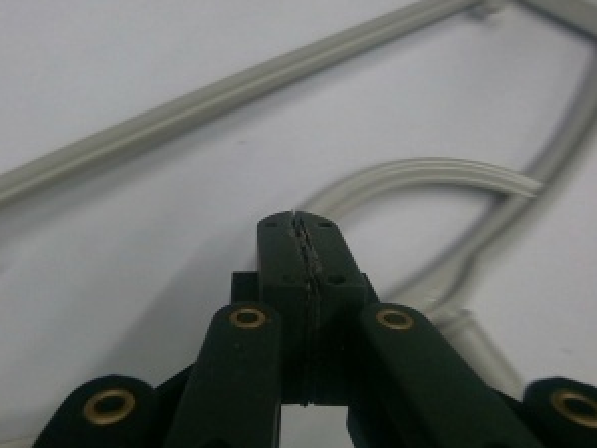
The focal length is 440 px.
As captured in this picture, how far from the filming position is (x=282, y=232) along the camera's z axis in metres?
0.104

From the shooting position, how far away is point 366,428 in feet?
0.234

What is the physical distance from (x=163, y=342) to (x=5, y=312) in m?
0.050

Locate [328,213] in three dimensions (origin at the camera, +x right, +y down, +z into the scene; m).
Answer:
(0.010, -0.003, 0.148)

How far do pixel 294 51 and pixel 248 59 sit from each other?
0.020m

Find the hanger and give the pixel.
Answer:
(161,121)

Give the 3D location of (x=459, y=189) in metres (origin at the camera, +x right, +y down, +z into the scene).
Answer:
(0.057, -0.012, 0.162)

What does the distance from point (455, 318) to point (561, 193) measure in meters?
0.069

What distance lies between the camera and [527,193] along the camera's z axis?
16.0 cm

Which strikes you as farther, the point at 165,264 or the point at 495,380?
the point at 165,264

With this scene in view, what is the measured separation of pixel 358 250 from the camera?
5.80 inches

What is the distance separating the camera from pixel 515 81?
191mm

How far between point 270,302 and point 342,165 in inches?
3.56

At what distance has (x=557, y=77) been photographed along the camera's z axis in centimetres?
19.5

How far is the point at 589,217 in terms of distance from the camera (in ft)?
0.545

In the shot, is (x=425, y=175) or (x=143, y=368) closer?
(x=143, y=368)

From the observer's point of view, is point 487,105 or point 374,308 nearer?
point 374,308

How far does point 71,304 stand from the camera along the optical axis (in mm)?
126
